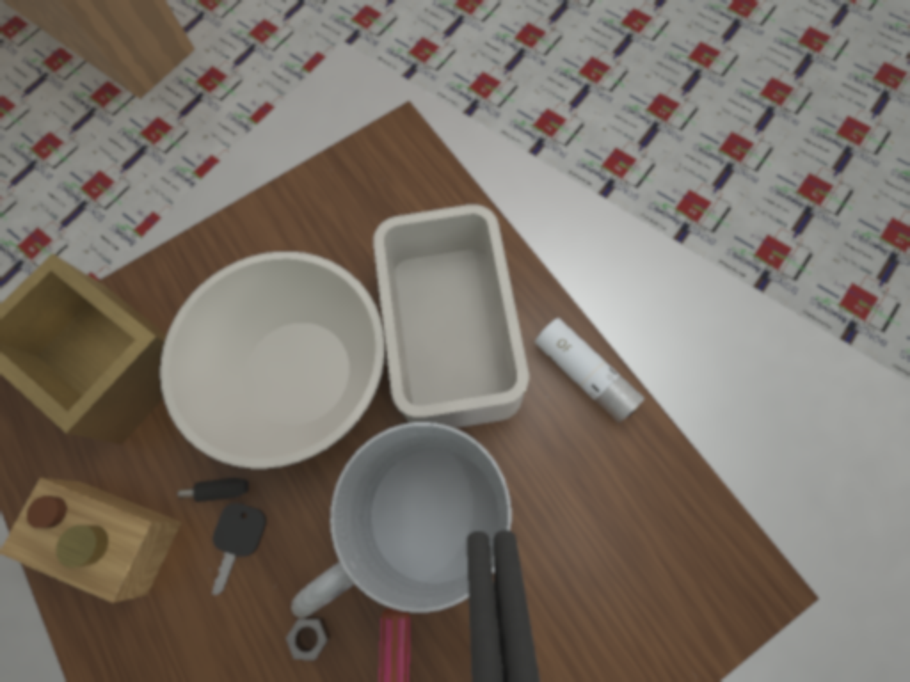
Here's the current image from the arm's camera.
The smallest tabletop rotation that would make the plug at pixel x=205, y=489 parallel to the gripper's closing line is 5°.
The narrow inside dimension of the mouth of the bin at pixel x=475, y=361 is 0.062 meters.
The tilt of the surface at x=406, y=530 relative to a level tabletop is 0°.
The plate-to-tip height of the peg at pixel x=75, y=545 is 0.010 meters.
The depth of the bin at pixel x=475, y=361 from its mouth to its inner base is 0.045 meters.
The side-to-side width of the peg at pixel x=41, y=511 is 0.017 meters.
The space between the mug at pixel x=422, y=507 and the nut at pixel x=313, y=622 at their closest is 0.020 meters.
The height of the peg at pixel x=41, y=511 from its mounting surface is 0.007 meters.
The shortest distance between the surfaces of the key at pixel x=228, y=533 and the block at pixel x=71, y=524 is 0.023 meters.
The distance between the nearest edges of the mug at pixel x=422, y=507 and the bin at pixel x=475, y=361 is 0.009 meters.
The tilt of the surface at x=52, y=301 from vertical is 0°.
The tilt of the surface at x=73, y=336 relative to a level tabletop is 1°.
